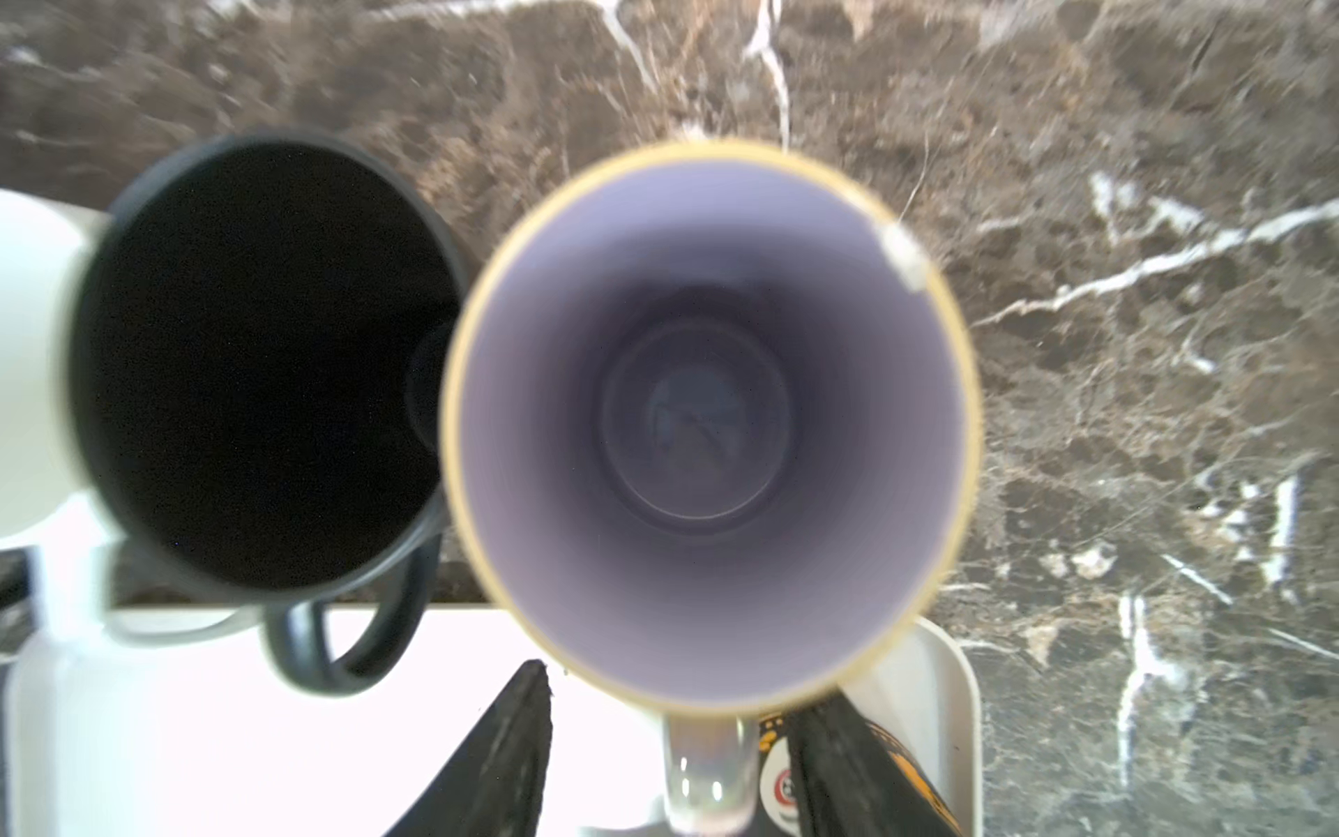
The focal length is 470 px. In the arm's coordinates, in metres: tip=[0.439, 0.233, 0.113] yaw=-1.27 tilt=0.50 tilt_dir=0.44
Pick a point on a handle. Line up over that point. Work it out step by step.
Handle: pixel (708, 745)
Going straight down, the gripper lands at: (682, 555)
Error right in the image: about 0.008 m
Error up in the image: about -0.010 m
Image right, in the arm's axes = (cos(yaw), sin(yaw)) = (cos(-1.27), sin(-1.27)) = (0.296, -0.955)
Image up, in the arm's axes = (-sin(yaw), cos(yaw)) = (0.955, 0.296)
Move = error right * image right + error up * image up = 0.008 * (0.296, -0.955) + (-0.010) * (0.955, 0.296) = (-0.007, -0.011) m
New position = tip + move = (0.439, 0.233) + (-0.007, -0.011) = (0.432, 0.222) m
Length of the move = sqrt((-0.007)^2 + (-0.011)^2) = 0.013 m
Lined up to begin with (within 0.02 m)? 0.013 < 0.02, so yes
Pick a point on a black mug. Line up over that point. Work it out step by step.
Black mug: pixel (267, 300)
Going straight down, the gripper lands at: (682, 555)
Error right in the image: about -0.105 m
Error up in the image: about 0.079 m
Image right, in the arm's axes = (cos(yaw), sin(yaw)) = (cos(-1.27), sin(-1.27)) = (0.296, -0.955)
Image up, in the arm's axes = (-sin(yaw), cos(yaw)) = (0.955, 0.296)
Move = error right * image right + error up * image up = -0.105 * (0.296, -0.955) + 0.079 * (0.955, 0.296) = (0.044, 0.124) m
New position = tip + move = (0.439, 0.233) + (0.044, 0.124) = (0.483, 0.357) m
Length of the move = sqrt(0.044^2 + 0.124^2) = 0.132 m
Lined up to begin with (within 0.02 m)? 0.132 >= 0.02, so no
